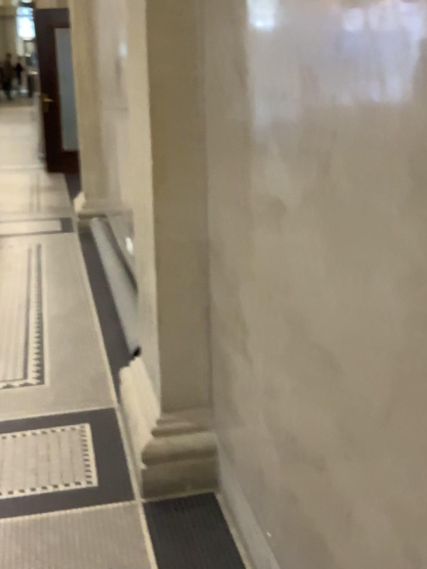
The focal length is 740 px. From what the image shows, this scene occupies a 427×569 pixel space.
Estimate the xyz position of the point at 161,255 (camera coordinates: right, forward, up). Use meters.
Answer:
(-0.18, 2.49, 0.10)

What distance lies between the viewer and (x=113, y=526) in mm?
2480

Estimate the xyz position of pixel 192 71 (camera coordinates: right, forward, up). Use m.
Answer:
(-0.07, 2.36, 0.70)

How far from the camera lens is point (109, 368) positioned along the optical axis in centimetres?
372

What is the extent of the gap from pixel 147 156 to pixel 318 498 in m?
1.24

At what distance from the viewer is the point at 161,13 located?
89.5 inches

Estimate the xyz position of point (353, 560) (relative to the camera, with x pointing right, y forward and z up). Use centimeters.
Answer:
(27, 146, -53)

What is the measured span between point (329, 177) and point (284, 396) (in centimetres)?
62

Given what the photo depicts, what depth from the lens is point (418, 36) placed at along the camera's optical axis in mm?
1016

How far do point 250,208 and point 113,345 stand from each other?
7.45 ft

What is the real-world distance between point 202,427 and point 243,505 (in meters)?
0.48

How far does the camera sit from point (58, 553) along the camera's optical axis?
236 cm

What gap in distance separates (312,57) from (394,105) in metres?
0.36

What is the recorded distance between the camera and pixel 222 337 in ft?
7.69

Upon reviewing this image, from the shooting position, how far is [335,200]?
137 centimetres

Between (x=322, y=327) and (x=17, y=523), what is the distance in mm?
1514

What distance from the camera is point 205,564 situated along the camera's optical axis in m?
2.30

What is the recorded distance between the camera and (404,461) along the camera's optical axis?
1203mm
